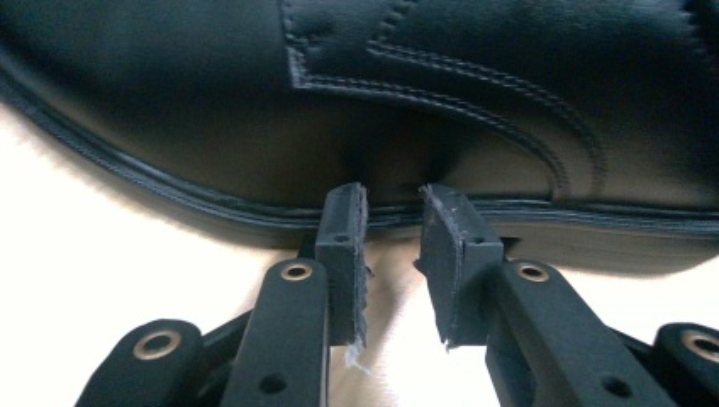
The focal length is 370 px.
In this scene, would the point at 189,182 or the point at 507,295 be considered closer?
the point at 507,295

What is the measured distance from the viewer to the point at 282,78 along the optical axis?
0.259 ft

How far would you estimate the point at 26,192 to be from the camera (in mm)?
126

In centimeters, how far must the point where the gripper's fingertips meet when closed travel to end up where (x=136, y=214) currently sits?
8.1

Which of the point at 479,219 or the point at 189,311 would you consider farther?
the point at 189,311

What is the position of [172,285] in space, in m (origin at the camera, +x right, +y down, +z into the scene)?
(-0.059, 0.026, 0.116)

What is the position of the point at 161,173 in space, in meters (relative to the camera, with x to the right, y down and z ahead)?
(-0.053, -0.008, 0.099)

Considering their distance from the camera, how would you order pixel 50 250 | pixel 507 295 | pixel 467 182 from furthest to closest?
pixel 50 250 > pixel 467 182 > pixel 507 295

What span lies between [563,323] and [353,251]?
0.038 meters

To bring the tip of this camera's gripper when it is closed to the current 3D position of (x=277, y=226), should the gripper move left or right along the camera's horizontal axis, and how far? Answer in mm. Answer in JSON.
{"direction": "left", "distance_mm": 32}

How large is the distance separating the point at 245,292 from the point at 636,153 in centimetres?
10.9

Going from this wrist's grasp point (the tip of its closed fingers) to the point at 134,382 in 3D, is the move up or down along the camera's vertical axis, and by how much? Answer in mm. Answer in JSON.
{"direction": "down", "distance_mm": 18}

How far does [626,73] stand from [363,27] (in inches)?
2.15

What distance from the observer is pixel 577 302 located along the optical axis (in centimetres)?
6.2

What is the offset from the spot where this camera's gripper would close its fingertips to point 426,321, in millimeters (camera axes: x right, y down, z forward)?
(12, 33, 9)

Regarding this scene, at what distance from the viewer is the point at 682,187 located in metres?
0.093

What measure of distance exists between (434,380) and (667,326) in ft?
0.220

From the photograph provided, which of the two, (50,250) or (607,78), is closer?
(607,78)

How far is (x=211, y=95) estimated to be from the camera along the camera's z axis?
84 millimetres

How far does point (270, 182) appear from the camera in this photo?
96mm

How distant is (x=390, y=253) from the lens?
0.396 feet

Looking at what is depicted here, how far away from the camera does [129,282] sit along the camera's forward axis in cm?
11.6

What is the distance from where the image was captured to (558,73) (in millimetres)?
75

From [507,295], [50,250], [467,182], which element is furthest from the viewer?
[50,250]

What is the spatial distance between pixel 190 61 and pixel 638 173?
4.36 inches

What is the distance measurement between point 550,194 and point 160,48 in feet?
0.337

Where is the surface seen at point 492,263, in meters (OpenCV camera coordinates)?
(0.027, 0.012, 0.073)
